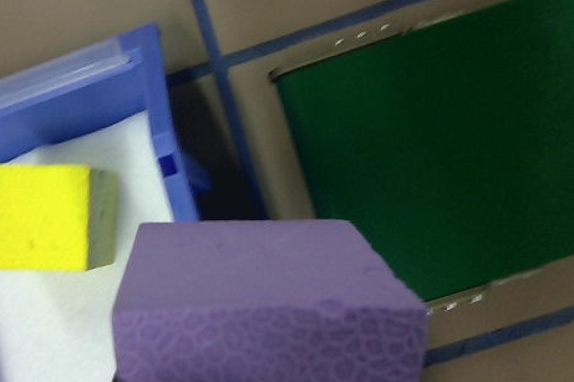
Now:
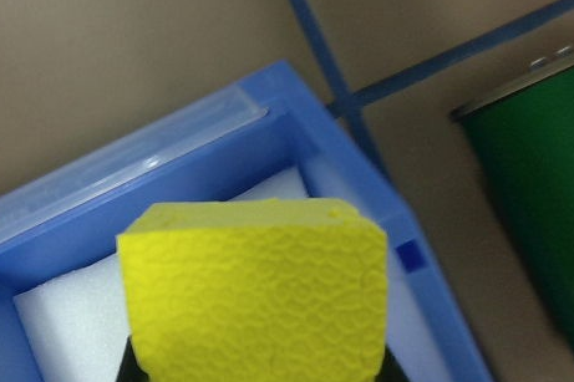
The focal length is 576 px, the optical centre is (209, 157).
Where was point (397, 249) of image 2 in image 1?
[159, 160]
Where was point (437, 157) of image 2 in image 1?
[282, 114]
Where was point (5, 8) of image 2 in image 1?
out of view
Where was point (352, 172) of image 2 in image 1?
[153, 105]
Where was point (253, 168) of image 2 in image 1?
[122, 104]
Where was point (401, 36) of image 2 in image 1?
[270, 13]
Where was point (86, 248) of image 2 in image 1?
out of view
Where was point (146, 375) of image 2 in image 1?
on the gripper
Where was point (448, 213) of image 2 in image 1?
[284, 160]
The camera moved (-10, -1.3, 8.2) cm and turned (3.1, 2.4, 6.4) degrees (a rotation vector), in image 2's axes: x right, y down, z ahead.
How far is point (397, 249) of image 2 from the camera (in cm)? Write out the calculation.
Match in image 1: (159, 160)
Lens distortion: small
Without the rotation = (159, 160) rotated by (-3.1, -2.4, -6.4) degrees = (137, 198)
Parallax in x = 137 - 397 = -260 px
Pixels from centre = 137 - 209 = -72 px
Depth = (focal length × move right - pixels from centre × move ahead) / parallax = (576 × (-10) - (-72) × 8.2) / (-260) = (-5760 - (-590.4)) / (-260) = -5169.6 / (-260) = 19.9 cm
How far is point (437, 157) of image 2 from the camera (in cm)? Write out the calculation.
Match in image 1: (282, 114)
Lens distortion: small
Without the rotation = (282, 114) rotated by (-3.1, -2.4, -6.4) degrees = (254, 139)
Parallax in x = 254 - 437 = -183 px
Pixels from centre = 254 - 209 = 45 px
Depth = (focal length × move right - pixels from centre × move ahead) / parallax = (576 × (-10) - 45 × 8.2) / (-183) = (-5760 - 369) / (-183) = -6129 / (-183) = 33.5 cm
